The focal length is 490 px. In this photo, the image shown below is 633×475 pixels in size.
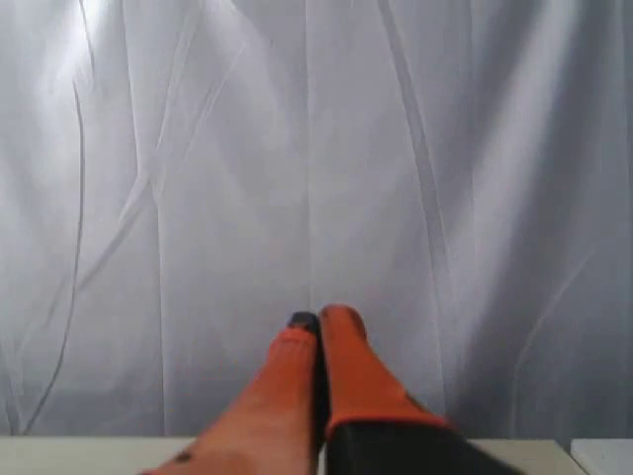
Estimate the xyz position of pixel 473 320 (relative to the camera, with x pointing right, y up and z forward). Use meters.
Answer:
(0.259, -0.169, 0.800)

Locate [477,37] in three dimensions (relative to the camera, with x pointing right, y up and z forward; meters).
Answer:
(0.248, 0.274, 0.750)

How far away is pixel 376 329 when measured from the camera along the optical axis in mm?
804

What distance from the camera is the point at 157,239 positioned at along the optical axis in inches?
31.45

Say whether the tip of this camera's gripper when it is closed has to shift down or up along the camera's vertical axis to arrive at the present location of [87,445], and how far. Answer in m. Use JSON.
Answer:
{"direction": "down", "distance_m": 0.283}

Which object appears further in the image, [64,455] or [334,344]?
[64,455]

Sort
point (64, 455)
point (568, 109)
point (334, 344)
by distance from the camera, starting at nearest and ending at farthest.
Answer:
point (334, 344) < point (64, 455) < point (568, 109)

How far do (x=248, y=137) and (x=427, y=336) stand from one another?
437 millimetres

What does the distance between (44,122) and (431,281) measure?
0.674 meters

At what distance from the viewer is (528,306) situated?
797 mm

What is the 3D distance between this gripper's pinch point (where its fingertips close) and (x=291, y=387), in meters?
0.039

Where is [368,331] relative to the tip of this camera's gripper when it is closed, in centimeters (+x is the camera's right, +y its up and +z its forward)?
(8.7, -15.5, 68.5)

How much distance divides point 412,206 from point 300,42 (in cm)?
31.2

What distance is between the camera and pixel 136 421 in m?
0.829

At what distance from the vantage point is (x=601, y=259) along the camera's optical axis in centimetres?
78.6

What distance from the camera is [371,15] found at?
750 millimetres

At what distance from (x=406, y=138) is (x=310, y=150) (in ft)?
0.507

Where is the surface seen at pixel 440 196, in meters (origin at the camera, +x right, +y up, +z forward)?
(0.201, 0.033, 0.780)

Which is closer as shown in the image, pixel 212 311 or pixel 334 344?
pixel 334 344

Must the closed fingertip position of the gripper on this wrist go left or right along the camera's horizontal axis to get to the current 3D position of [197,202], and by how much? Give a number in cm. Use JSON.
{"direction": "left", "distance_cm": 19.2}

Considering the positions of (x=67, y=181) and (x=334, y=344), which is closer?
(x=334, y=344)

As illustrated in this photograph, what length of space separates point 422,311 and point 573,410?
0.300 m

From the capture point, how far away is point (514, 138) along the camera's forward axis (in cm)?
76.6

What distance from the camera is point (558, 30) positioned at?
29.24 inches

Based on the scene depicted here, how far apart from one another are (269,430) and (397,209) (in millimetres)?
729

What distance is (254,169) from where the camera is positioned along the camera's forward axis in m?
0.782

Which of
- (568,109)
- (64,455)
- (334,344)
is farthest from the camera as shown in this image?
(568,109)
